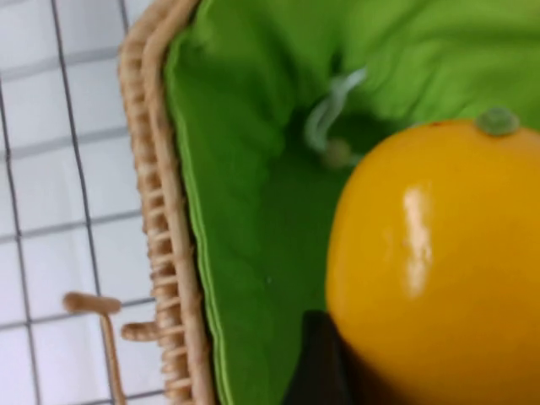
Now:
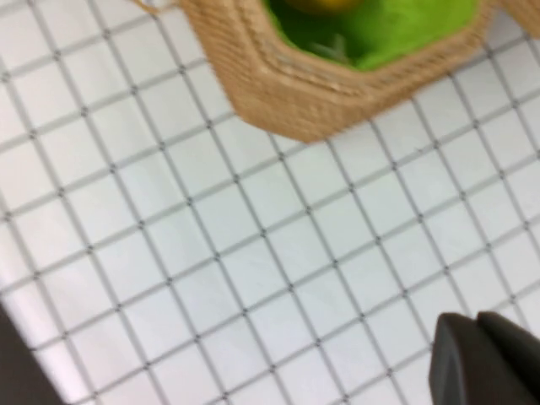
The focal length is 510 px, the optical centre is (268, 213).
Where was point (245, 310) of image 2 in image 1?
out of view
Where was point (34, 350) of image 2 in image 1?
out of view
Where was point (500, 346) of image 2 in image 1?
on the gripper
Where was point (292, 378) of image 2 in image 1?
out of view
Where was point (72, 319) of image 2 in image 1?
out of view
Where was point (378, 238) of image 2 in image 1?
out of view
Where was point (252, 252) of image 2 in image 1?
out of view
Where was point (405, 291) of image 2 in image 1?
out of view
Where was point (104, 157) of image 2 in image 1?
out of view
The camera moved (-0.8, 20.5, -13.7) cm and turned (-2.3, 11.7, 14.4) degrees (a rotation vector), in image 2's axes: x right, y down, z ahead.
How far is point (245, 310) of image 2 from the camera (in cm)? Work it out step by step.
Same point in image 1: out of view, so can't triangulate
Estimated depth ≈ 40.7 cm
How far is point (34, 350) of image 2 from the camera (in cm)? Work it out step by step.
Same point in image 1: out of view, so can't triangulate
Estimated depth ≈ 38.3 cm
